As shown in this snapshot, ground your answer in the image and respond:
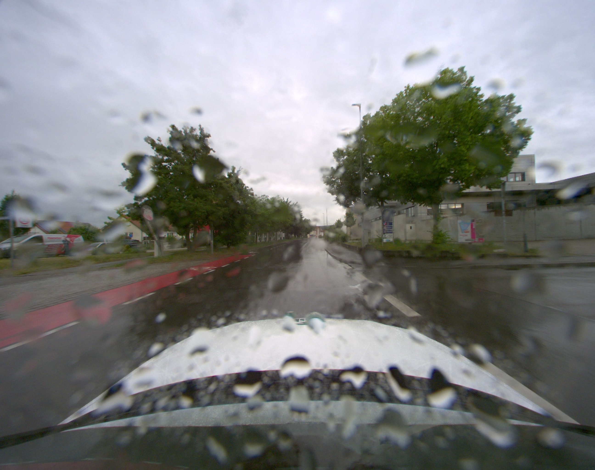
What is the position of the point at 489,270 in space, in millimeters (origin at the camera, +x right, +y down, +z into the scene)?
(6340, 1232, 7512)

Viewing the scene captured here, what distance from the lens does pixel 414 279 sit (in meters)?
7.28

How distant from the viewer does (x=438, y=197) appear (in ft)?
41.6

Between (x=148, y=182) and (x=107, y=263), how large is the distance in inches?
223

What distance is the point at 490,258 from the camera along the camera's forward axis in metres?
9.19

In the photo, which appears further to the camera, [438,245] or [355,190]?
[355,190]

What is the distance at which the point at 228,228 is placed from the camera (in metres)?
23.0

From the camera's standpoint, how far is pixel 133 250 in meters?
18.5

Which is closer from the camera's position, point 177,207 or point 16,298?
point 16,298

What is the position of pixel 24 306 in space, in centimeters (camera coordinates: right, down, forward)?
(-615, 158, 494)

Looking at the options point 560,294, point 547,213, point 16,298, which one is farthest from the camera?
point 547,213

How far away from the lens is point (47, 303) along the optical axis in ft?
17.0

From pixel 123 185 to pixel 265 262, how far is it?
10696 millimetres

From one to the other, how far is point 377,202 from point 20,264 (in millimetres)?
21209

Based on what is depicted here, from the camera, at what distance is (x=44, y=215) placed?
11.1m

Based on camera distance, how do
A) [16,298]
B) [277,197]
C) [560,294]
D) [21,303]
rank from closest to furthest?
[560,294]
[21,303]
[16,298]
[277,197]

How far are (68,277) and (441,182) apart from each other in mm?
18477

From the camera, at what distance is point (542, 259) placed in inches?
316

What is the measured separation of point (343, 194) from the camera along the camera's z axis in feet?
57.9

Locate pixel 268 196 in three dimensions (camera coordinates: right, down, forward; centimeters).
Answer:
(-465, -509, 3106)

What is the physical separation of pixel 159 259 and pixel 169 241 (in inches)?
2012

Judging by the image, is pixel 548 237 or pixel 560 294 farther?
pixel 548 237

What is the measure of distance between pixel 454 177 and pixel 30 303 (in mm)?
15056
